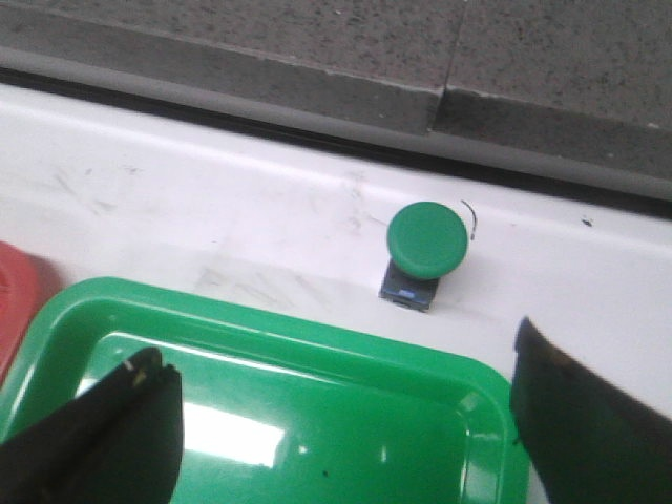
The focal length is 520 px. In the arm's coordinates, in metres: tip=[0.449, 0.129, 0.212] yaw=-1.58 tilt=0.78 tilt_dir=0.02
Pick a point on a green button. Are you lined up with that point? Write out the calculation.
Green button: pixel (427, 238)
Spot straight below the gripper: (354, 435)
Gap right in the picture ~ 0.037 m
Gap up in the picture ~ 0.081 m
Picture right, in the arm's axes = (cos(yaw), sin(yaw)) = (cos(-1.58), sin(-1.58)) = (-0.009, -1.000)
Picture up, in the arm's axes = (-sin(yaw), cos(yaw)) = (1.000, -0.009)
Move = gap right * picture right + gap up * picture up = 0.037 * (-0.009, -1.000) + 0.081 * (1.000, -0.009) = (0.081, -0.038) m
New position = tip + move = (0.449, 0.129) + (0.081, -0.038) = (0.530, 0.091) m
Distance to move = sqrt(0.081**2 + (-0.038)**2) = 0.089 m
Lined up (within 0.02 m)? 0.089 >= 0.02, so no
